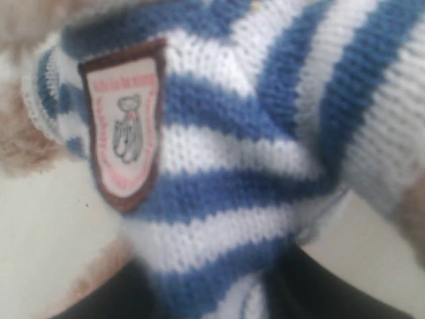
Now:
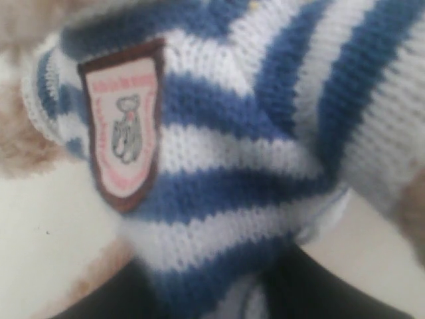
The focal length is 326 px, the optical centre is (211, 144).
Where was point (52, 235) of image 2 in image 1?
[91, 208]
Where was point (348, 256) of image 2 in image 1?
[381, 238]
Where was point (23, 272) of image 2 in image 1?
[62, 243]
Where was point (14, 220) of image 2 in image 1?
[56, 193]
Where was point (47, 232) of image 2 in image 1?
[86, 205]
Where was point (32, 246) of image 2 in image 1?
[72, 218]
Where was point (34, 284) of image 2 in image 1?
[71, 254]
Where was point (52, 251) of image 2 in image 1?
[91, 223]
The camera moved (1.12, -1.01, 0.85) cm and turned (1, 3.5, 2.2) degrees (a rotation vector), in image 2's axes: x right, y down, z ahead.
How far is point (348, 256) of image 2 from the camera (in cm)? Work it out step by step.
In image 1: (381, 238)
Lens distortion: small
With the camera's turn undone = (381, 238) rotated by (-1, -3.5, -2.2) degrees = (361, 235)
Shift in y = 235 - 256 = -21 px
Pixels from centre = 235 - 144 = 91 px
Depth = (focal length × move down - pixels from centre × move ahead) / shift = (326 × (-1.01) - 91 × 0.85) / (-21) = (-329.26 - 77.35) / (-21) = -406.61 / (-21) = 19.4 cm
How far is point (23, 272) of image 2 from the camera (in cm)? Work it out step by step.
In image 1: (62, 243)
Lens distortion: small
With the camera's turn undone = (62, 243) rotated by (-1, -3.5, -2.2) degrees = (40, 259)
Shift in x = 40 - 23 = 17 px
Pixels from centre = 40 - 211 = -171 px
Depth = (focal length × move right - pixels from centre × move ahead) / shift = (326 × 1.12 - (-171) × 0.85) / 17 = (365.12 - (-145.35)) / 17 = 510.47 / 17 = 30.0 cm
